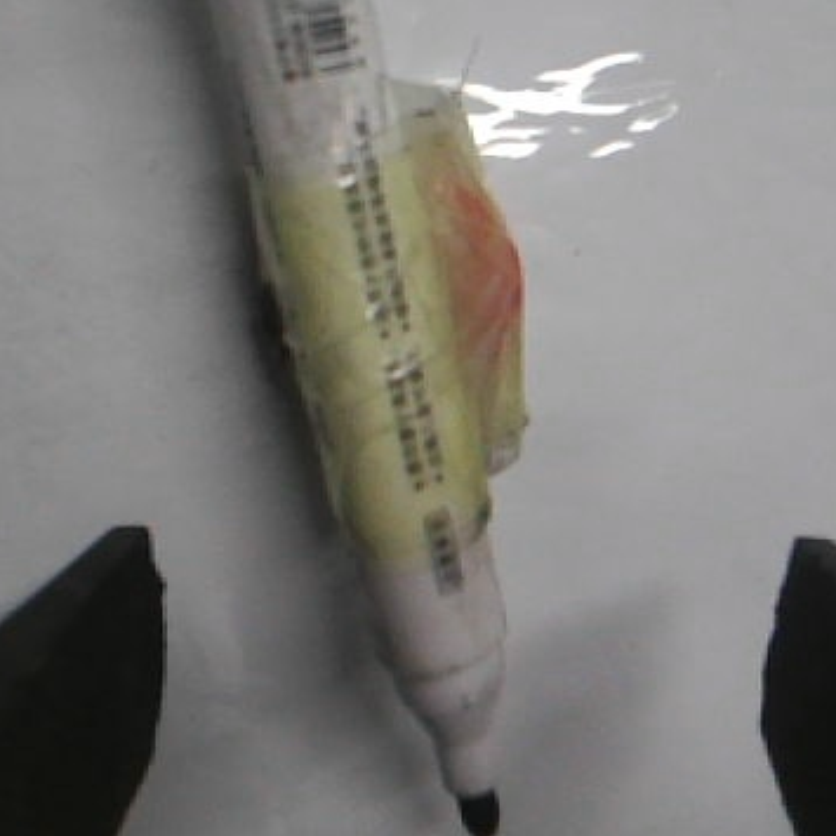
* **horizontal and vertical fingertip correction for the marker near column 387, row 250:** 0.3 inches left and 1.3 inches up
